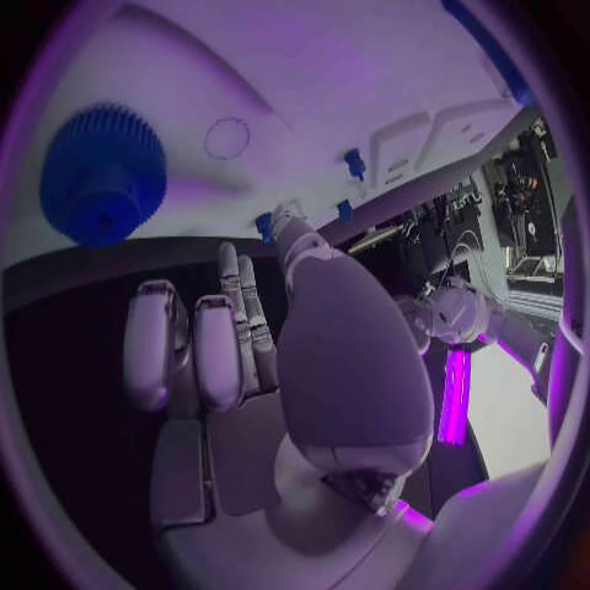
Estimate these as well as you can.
Q1. I want the one farther from the camera, the point at (320, 194) or the point at (295, 157).
A1. point at (320, 194)

Q2. which of the point at (172, 177) and the point at (230, 173) does the camera see from farther away
A2. point at (230, 173)

Q3. how far is it the point at (290, 129) to the point at (320, 194)
Measure in centimetres. Leave out the unit.
A3. 10.3

